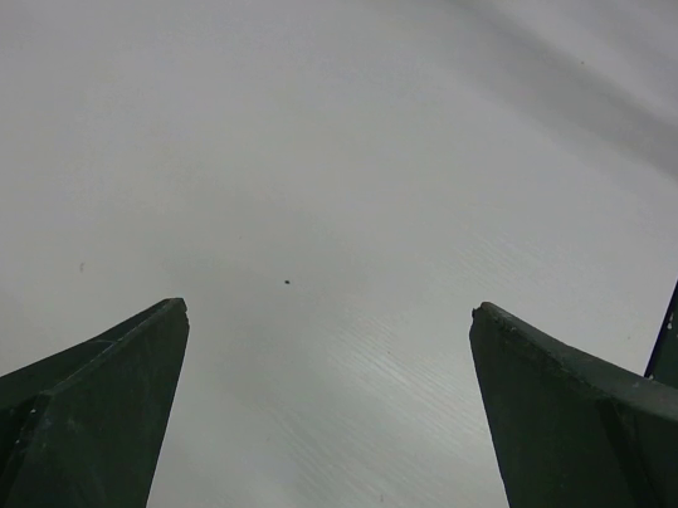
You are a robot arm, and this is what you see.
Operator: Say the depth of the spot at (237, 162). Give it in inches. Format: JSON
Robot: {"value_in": 15.8}
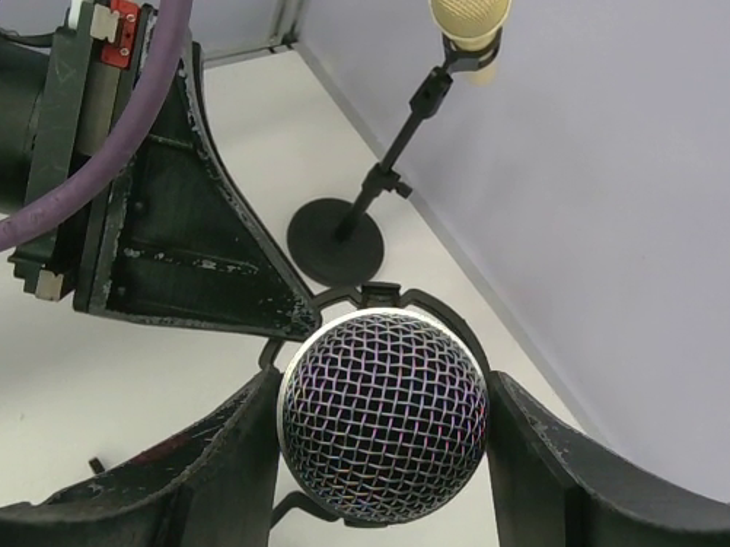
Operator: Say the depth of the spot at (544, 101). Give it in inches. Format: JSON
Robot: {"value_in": 23.4}
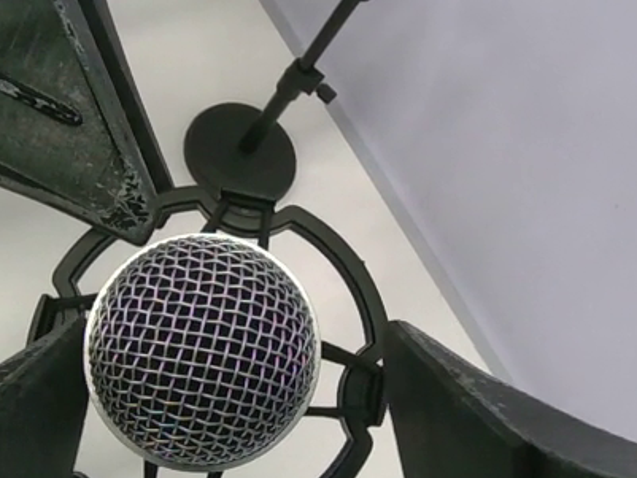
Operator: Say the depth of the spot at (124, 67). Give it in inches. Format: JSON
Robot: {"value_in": 7.0}
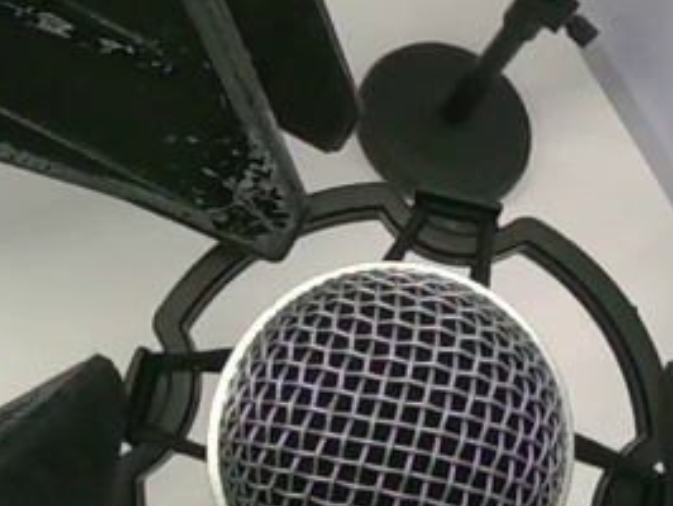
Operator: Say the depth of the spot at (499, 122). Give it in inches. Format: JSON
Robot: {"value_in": 24.1}
